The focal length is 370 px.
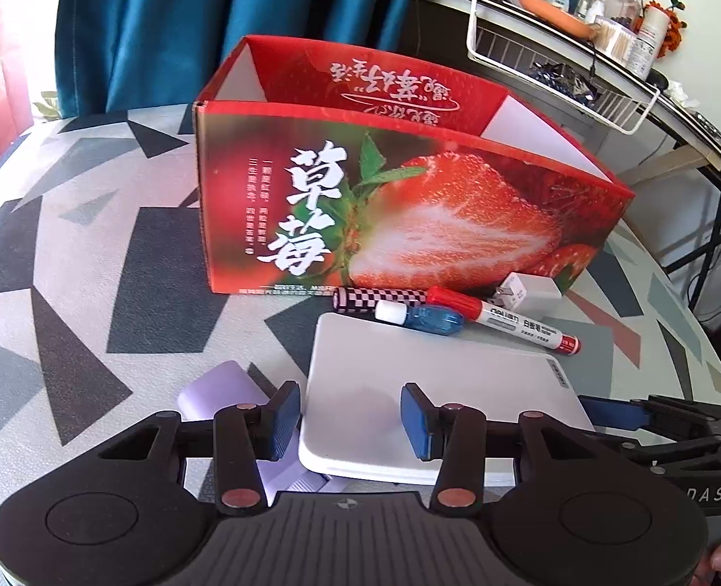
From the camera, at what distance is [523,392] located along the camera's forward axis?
191 mm

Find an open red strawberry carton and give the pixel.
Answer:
(404, 193)

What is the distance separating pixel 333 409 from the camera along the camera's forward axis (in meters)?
0.15

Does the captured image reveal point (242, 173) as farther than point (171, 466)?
Yes

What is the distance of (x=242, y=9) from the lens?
0.35 meters

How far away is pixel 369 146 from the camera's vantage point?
170 millimetres

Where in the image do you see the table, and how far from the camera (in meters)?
[86, 266], 0.215 meters

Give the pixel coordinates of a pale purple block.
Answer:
[222, 396]

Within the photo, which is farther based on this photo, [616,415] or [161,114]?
[161,114]

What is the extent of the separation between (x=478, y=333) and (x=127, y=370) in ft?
0.77

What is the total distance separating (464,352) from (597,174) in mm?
202

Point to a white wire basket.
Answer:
(551, 71)

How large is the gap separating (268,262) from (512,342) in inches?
7.32

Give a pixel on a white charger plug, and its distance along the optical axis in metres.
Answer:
(526, 291), 0.247 metres

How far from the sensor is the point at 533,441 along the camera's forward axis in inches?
3.05

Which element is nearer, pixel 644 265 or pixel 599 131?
pixel 644 265

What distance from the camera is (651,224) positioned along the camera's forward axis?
1094 millimetres

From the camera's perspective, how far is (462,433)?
0.274 ft

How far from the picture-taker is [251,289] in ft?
0.76

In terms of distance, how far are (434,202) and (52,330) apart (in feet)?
0.84

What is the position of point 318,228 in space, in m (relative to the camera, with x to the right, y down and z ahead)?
(-0.023, -0.036, 0.202)

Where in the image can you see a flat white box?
[429,389]

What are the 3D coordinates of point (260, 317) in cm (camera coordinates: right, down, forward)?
(-6.3, 1.6, 22.6)
